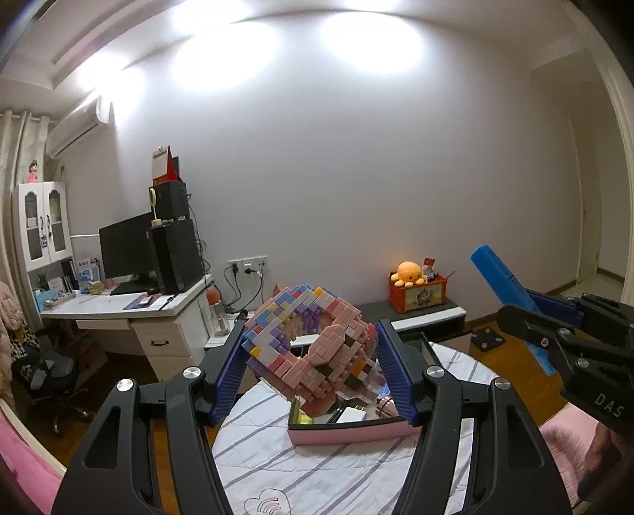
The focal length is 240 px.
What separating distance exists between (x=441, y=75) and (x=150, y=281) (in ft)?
7.97

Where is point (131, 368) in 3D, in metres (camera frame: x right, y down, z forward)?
(-1.536, 0.919, 1.518)

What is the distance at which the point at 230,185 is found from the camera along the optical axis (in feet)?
4.37

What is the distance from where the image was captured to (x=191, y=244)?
1.27 meters

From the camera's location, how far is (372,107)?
1252mm

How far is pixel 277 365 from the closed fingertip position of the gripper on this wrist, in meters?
0.05

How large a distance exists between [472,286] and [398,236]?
2.491ft

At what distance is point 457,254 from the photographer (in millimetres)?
1480

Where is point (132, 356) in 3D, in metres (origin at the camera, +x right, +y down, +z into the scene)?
(-1.595, 0.854, 1.630)

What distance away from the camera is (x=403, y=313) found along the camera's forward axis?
4.269ft

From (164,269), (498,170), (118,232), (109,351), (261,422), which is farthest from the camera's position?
(109,351)

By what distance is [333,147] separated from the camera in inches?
51.35

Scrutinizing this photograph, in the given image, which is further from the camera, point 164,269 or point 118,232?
point 118,232

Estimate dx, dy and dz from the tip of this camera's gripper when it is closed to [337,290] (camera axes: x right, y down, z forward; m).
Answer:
(0.166, 0.147, 1.369)

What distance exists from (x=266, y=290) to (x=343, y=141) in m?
1.01

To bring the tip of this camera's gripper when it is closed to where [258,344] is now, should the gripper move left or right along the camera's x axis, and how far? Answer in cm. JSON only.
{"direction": "left", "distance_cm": 2.1}

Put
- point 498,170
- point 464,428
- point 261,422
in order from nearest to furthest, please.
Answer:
1. point 464,428
2. point 261,422
3. point 498,170

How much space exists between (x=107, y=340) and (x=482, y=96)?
3819 millimetres

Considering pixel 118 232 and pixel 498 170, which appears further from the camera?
pixel 498 170

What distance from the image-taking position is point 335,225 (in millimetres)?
1408

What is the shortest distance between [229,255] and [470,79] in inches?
87.52

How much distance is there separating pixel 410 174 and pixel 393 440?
1.42 m

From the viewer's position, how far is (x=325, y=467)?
265 mm

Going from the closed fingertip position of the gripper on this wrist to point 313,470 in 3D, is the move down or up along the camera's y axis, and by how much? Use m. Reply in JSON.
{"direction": "down", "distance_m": 0.274}

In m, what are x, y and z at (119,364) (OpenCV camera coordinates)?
(-1.738, 0.939, 1.556)

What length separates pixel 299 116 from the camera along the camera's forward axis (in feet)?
4.12

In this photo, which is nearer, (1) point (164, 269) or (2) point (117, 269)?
(1) point (164, 269)
